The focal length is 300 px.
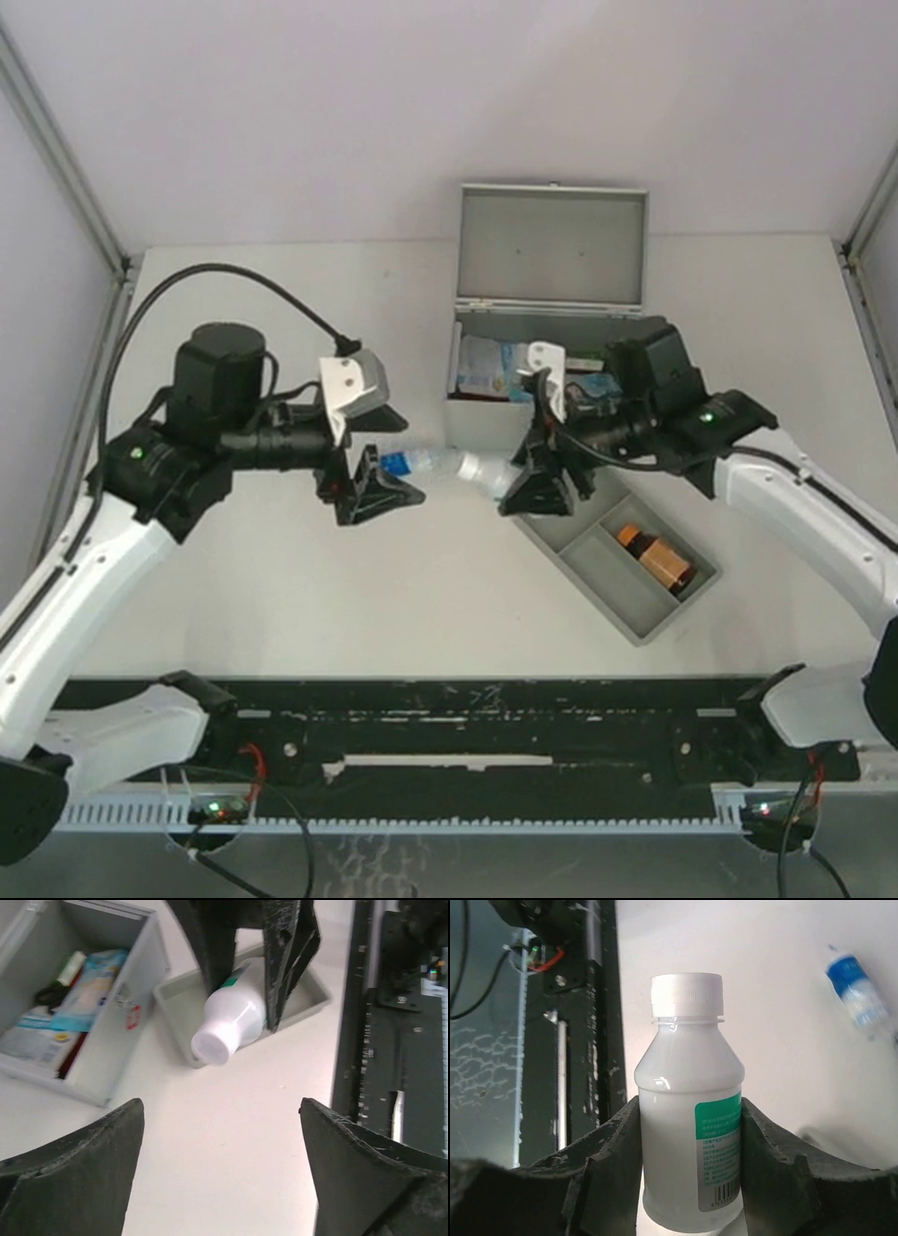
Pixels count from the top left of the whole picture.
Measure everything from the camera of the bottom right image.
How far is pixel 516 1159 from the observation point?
0.407 metres

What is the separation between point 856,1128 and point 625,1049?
0.923ft

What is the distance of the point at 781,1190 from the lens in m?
0.070

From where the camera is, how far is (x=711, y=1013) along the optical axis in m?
0.110

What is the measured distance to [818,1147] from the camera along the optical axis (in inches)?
11.59

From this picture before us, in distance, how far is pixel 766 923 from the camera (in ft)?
1.222

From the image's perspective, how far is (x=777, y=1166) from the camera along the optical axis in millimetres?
73

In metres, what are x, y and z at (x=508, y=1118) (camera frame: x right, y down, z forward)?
(-0.226, 0.070, 0.428)

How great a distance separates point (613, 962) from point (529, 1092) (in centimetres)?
21.9

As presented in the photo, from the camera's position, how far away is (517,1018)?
468 millimetres

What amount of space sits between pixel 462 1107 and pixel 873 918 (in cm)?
60.3

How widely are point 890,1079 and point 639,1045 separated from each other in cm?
28.6

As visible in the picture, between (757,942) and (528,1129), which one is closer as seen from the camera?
(757,942)

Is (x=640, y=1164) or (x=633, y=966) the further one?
(x=633, y=966)

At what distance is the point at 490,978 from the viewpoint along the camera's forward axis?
509mm

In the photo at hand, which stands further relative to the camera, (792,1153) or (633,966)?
(633,966)

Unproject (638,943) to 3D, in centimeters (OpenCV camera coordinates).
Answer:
(-4.9, -17.8, 43.2)
